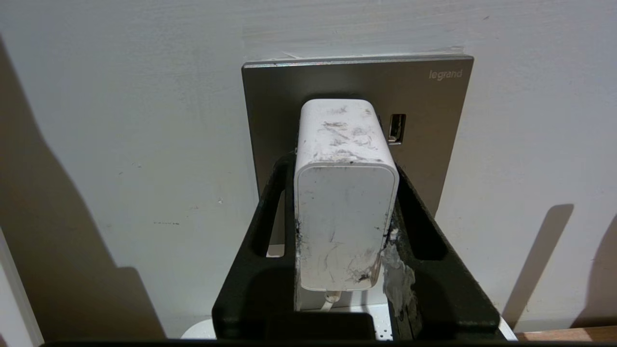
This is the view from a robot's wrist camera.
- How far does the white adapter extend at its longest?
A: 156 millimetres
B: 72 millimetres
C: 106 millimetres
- B
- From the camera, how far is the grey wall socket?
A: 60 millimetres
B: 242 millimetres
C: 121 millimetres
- C
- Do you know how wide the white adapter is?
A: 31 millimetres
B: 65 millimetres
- A
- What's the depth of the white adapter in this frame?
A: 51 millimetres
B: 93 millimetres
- B
